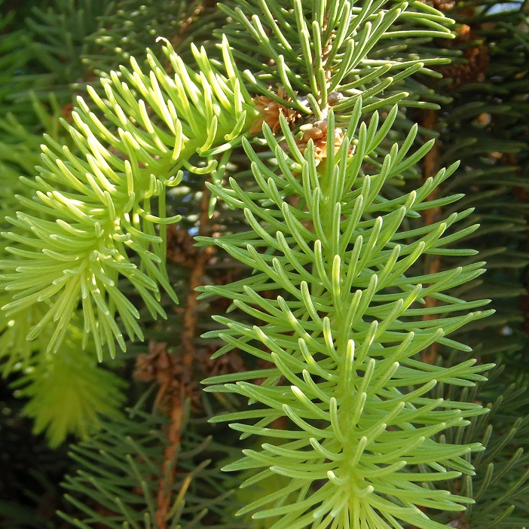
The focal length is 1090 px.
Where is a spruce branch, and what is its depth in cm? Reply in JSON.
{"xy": [118, 195], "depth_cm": 22.7}
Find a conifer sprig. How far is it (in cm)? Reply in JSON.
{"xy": [346, 350], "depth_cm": 19.6}
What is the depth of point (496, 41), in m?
0.298
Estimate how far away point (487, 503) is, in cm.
25.1
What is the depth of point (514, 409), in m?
0.278
